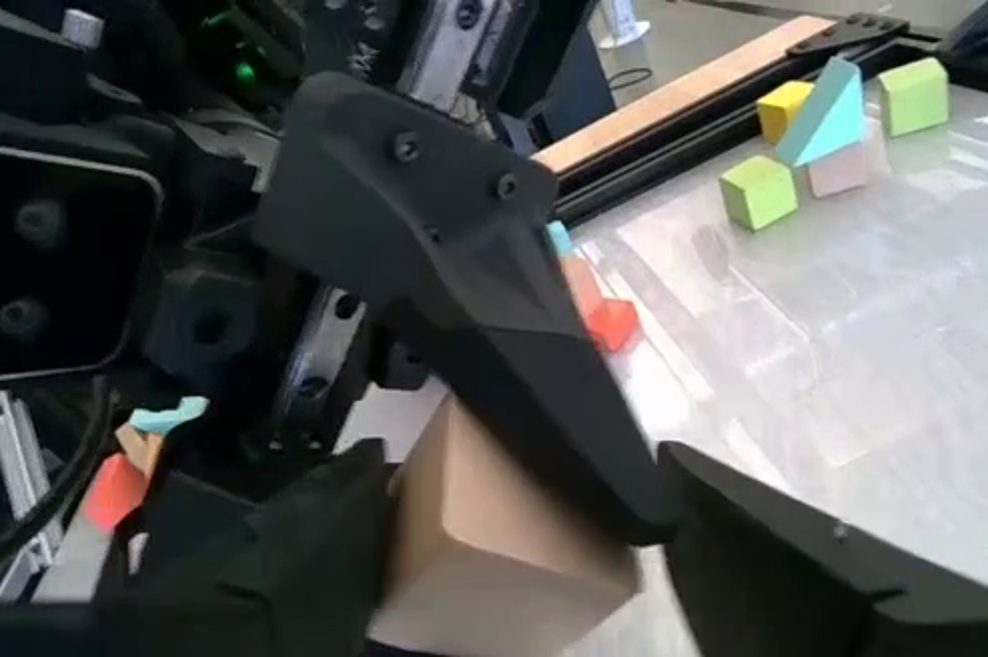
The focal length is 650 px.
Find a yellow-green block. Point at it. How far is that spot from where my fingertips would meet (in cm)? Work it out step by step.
Where the fingertips would meet: at (526, 468), depth ≈ 10.9 cm
Yellow-green block: at (756, 187), depth ≈ 37.9 cm
Ahead = object depth - fingertip depth = 37.9 - 10.9 = 27.0 cm
Right of the fingertips ≈ 16.1 cm
Down from the fingertips ≈ -11.9 cm
Distance = √(ahead² + right² + down²) = √(27.0² + 16.1² + (-11.9)²) = 33.6 cm
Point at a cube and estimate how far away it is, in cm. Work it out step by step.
Position in the image: (912, 83)
Edges: (905, 66), (923, 126)
Span in the image = √((923 - 905)² + (126 - 66)²) = 63 px
Real span ≈ 3.7 cm
Depth = focal length · real span / span in the image = 650 · 3.7 / 63 = 38.2 cm
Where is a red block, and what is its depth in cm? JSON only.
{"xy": [614, 319], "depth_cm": 37.0}
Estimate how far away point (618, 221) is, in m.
0.481
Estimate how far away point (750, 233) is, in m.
0.397
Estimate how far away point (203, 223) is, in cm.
12.4
